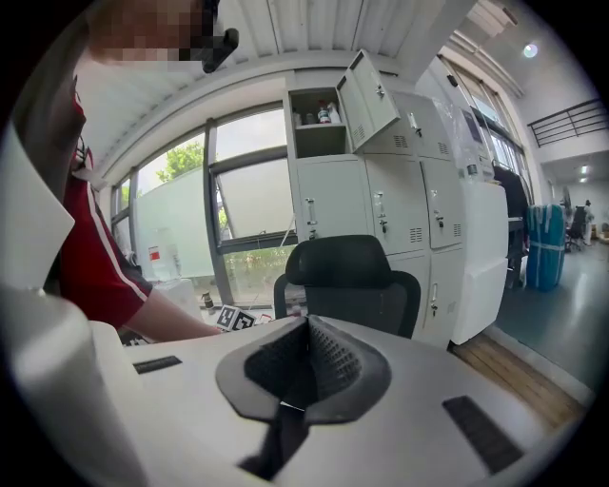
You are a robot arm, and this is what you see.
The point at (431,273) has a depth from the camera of 0.59 m.
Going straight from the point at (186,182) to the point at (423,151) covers 2.22 m.
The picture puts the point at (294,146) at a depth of 0.57 m.
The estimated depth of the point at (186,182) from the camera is 1.35 m.
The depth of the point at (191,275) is 1.46 m.
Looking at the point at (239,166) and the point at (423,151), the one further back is the point at (239,166).
